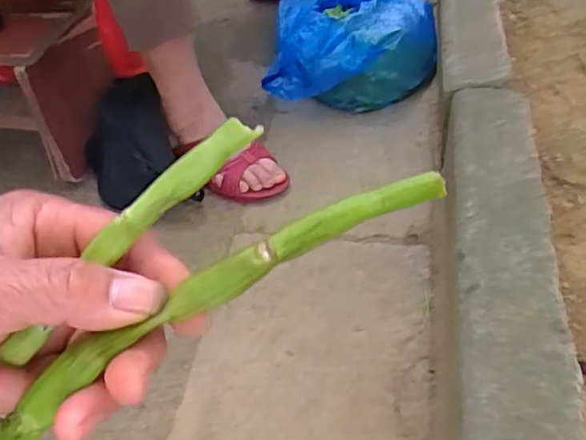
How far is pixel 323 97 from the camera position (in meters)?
0.97

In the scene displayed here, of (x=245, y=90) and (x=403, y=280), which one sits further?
(x=245, y=90)

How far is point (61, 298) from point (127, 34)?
0.66 meters

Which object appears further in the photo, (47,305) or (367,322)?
(367,322)

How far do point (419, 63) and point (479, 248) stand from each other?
47.9 centimetres

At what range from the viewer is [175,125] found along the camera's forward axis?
85.4 cm

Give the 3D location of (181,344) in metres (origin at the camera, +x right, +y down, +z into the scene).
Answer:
(-0.123, 0.138, 0.658)

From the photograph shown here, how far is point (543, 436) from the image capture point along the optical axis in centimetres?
43.3

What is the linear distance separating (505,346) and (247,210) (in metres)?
0.41

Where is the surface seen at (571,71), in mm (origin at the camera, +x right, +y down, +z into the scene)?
(442, -237, 949)

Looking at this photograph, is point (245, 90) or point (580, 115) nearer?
point (580, 115)

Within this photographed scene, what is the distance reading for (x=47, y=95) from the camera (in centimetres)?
87.3

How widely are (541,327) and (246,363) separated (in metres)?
0.30

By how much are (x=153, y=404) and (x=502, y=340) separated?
348 mm

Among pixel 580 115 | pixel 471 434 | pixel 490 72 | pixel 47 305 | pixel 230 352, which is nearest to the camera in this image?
pixel 47 305

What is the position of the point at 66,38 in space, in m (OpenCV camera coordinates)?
(-0.312, -0.250, 0.808)

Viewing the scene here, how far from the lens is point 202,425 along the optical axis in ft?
1.95

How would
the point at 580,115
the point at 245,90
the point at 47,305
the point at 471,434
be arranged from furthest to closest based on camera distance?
the point at 245,90
the point at 580,115
the point at 471,434
the point at 47,305

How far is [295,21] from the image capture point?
1082 mm

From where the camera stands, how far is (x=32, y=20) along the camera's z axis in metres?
0.81

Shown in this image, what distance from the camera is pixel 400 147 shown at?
885 millimetres

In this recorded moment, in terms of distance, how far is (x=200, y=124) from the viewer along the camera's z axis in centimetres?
84.6

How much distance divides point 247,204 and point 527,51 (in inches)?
21.34
